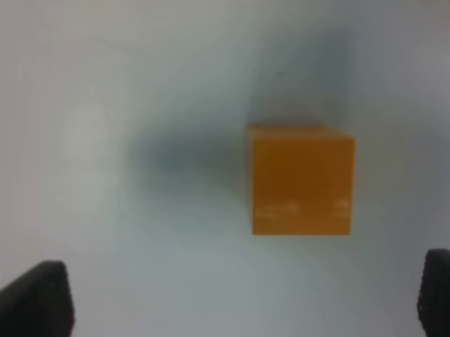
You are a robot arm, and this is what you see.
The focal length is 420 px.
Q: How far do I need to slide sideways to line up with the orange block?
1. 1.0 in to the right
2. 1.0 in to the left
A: 1. 1.0 in to the right
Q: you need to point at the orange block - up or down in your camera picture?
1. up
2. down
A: 1. up
